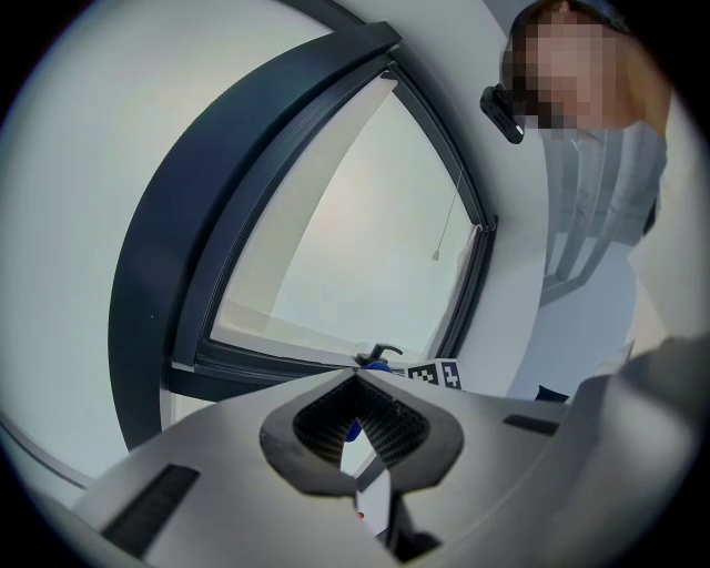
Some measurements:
Give the depth of the point at (382, 178) relative to the camera. Measure in m. Answer: About 0.368 m
How far does the camera sit from the point at (492, 364)? Measure in m. Answer: About 0.518 m
Is the point at (233, 179) nearer the camera than the point at (439, 254) is? Answer: Yes
Depth of the point at (303, 280) from the viewer? Measure in m. Answer: About 0.318 m
